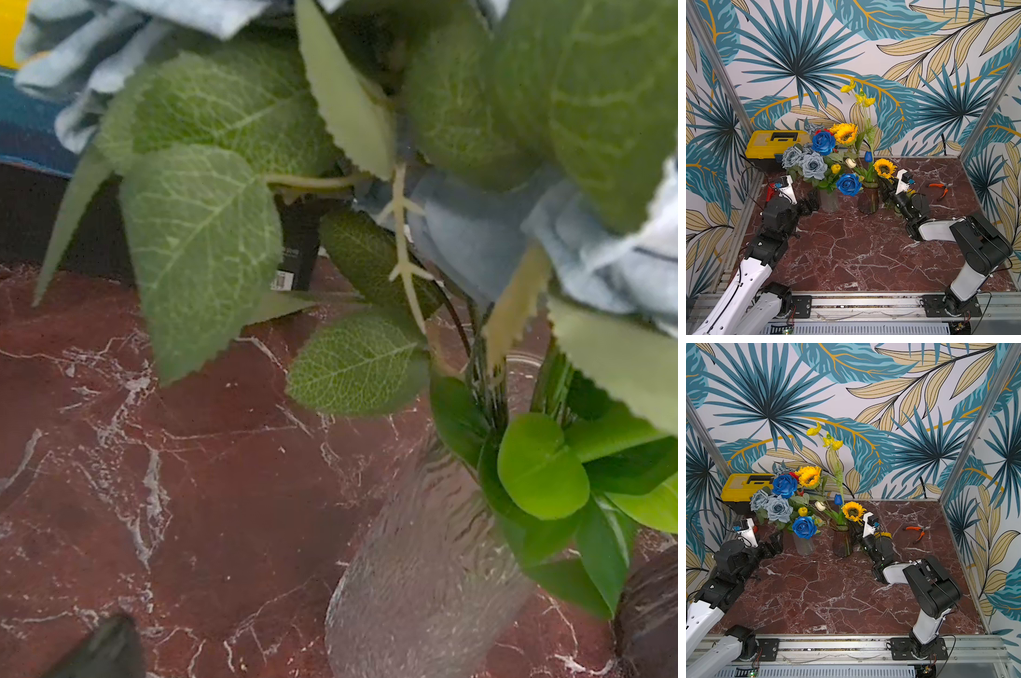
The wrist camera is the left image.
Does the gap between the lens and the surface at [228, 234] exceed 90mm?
yes
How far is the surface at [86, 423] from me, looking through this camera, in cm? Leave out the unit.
42
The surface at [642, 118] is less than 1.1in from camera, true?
no
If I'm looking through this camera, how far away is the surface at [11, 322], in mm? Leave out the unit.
456
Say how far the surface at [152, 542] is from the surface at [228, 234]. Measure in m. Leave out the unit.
0.30
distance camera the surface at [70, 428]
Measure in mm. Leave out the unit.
418
